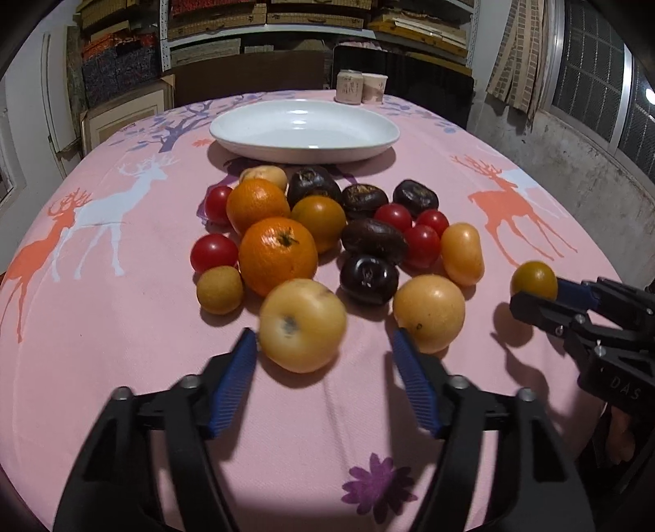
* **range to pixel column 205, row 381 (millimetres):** 74
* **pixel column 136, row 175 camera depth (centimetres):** 25
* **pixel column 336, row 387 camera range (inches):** 5
